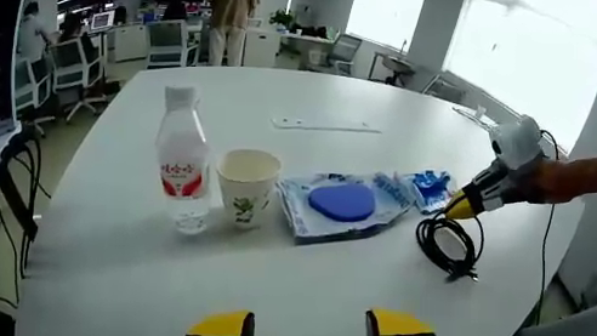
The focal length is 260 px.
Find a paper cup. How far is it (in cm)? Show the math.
Location: (248, 172)
Endpoints: (231, 221), (254, 151)
Apparent span = √((254 - 231)² + (221 - 151)²) = 74 px
Physical span ≈ 8.9 cm
Depth = focal length × physical span / apparent span = 260 × 8.9 / 74 = 31.3 cm
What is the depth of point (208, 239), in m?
0.284
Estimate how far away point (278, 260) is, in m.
0.286
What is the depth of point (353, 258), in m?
0.310
